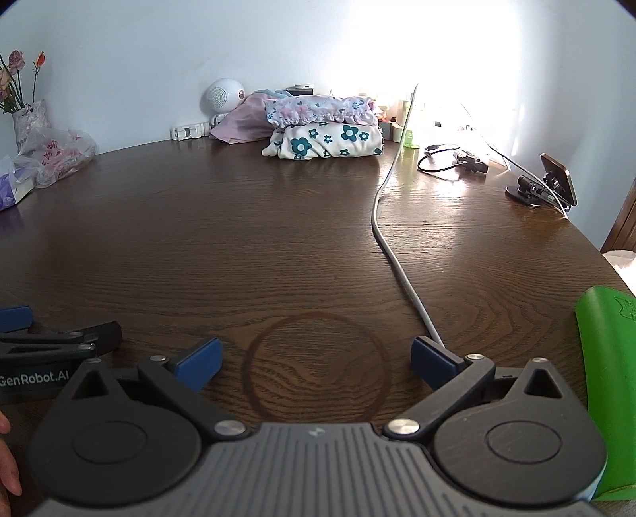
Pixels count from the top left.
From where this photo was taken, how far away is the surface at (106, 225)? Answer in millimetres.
285 millimetres
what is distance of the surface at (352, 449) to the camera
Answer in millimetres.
50 millimetres
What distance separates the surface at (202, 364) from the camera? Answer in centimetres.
11.3 centimetres
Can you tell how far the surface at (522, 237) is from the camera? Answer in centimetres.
26.3 centimetres
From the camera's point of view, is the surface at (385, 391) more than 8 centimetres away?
yes
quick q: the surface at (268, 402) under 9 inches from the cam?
yes
